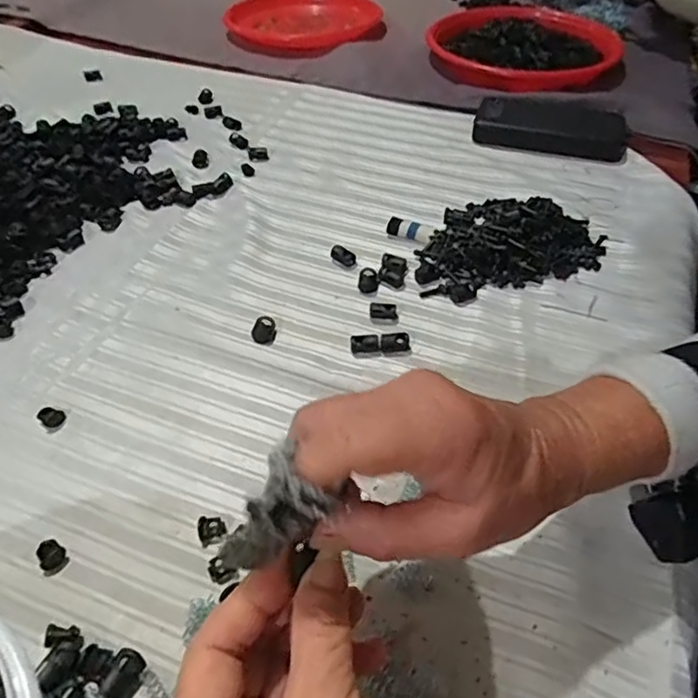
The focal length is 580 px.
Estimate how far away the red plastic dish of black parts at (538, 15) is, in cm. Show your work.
Endpoints: (427, 47), (624, 47)
Physical span ≈ 23.3 cm
Span in the image = 624 - 427 = 197 px
Distance from the camera = focal length × physical span / span in the image = 580 × 23.3 / 197 = 68.6 cm
